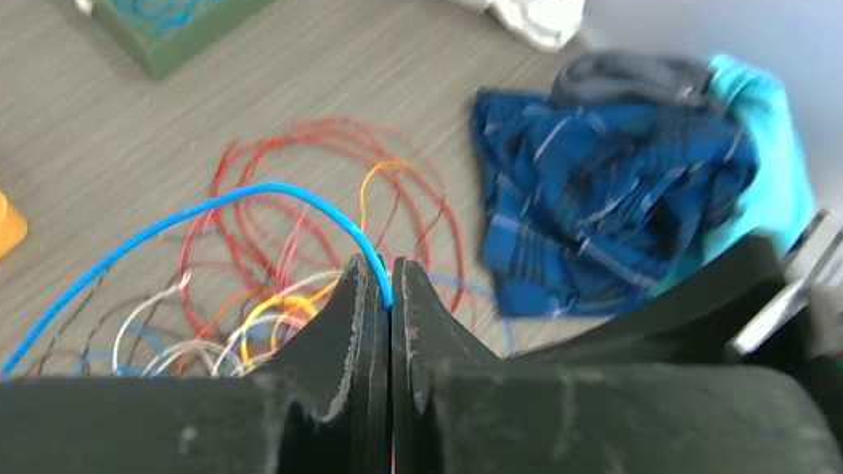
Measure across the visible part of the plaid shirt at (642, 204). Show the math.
Physical size ≈ 21.7 cm
Edge pixels: (485, 204), (734, 204)
Apparent size = 734 - 485 = 249 px
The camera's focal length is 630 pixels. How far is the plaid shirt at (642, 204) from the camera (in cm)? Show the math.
Depth = focal length * physical size / apparent size = 630 * 21.7 / 249 = 54.9 cm
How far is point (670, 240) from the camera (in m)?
0.557
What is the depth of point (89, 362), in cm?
51.0
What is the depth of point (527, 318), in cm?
59.8
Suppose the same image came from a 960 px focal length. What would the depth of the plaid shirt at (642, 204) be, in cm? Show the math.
Depth = focal length * physical size / apparent size = 960 * 21.7 / 249 = 83.7 cm
